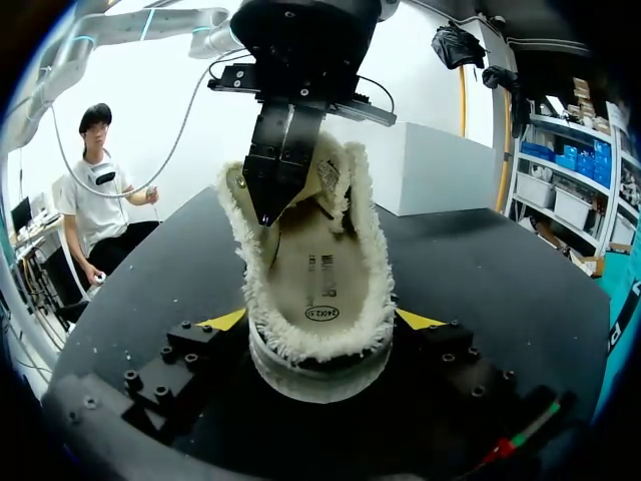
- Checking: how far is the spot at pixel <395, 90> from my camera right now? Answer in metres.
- 1.201 m.
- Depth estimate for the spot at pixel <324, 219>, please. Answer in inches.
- 6.2 in.
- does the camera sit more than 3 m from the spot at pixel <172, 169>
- Nope.
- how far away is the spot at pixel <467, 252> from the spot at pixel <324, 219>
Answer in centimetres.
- 17.6 cm.
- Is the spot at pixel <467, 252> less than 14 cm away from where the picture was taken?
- Nope.
